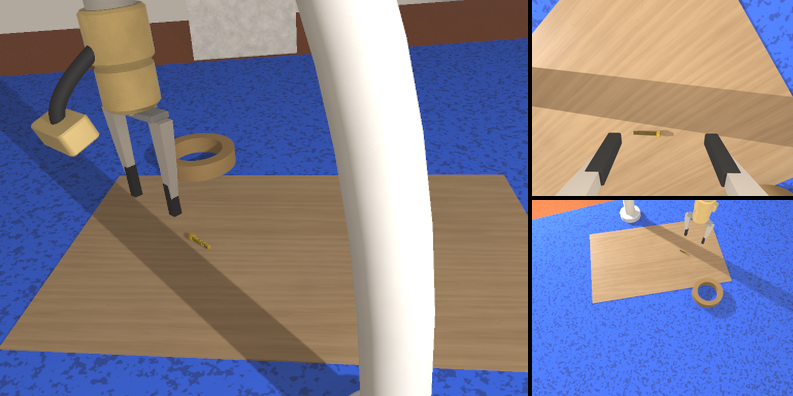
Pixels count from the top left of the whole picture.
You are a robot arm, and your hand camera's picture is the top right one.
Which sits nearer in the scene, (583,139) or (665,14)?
(665,14)

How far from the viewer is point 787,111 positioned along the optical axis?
0.532 ft

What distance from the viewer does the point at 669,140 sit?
0.19m

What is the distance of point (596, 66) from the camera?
0.16 meters

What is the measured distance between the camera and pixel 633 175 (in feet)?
0.69

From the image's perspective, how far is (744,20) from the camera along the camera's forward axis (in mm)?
137

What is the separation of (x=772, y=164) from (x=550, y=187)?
32.2cm

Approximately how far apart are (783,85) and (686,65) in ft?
0.34

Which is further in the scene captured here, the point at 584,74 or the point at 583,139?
the point at 583,139

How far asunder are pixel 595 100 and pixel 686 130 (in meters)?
0.12

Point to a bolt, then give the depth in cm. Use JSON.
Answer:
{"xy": [647, 133], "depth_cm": 17.9}

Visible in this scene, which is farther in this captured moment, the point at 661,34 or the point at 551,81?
the point at 551,81

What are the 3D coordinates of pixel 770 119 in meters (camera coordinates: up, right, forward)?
(-0.025, 0.123, 0.167)

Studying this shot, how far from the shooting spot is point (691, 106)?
0.17 meters

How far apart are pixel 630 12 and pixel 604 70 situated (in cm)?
6.5

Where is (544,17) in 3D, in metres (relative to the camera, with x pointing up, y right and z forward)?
(0.082, -0.122, 0.151)

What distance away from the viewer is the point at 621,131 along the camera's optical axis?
0.19 metres

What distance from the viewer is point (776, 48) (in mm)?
144
